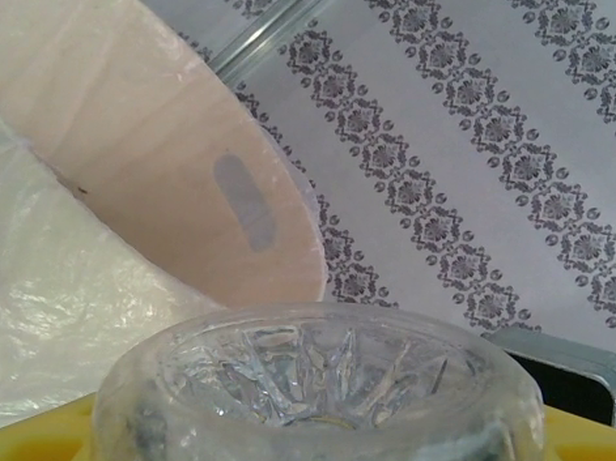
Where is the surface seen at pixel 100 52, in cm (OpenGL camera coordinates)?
(-14.9, 12.8, -36.8)

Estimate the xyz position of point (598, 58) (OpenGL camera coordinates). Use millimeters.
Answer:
(340, 202, -594)

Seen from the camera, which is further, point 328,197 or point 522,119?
point 328,197

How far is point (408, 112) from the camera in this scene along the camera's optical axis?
0.67m

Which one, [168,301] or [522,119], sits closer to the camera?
[168,301]

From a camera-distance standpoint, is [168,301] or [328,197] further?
[328,197]

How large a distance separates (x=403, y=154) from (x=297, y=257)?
1.203ft

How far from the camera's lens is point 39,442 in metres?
0.07

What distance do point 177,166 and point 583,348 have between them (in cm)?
33.9

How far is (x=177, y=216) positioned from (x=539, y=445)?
1.251 ft

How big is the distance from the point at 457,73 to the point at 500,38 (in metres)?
0.07

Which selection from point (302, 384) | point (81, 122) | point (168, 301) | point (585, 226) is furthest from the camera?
point (585, 226)

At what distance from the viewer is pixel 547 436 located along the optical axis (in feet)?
0.24

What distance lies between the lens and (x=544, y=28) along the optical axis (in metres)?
0.61

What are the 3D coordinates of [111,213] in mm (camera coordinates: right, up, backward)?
(-166, 14, -435)

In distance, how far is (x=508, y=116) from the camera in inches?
24.76

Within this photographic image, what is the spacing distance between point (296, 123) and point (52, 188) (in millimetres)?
575

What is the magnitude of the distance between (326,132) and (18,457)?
25.95 inches

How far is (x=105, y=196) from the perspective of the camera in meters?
0.43

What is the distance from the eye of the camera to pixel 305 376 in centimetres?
9.2

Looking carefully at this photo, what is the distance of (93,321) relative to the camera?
0.579 ft

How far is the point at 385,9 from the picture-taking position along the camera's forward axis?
0.67 metres

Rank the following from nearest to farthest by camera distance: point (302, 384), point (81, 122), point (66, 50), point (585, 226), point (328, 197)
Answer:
point (302, 384), point (66, 50), point (81, 122), point (585, 226), point (328, 197)
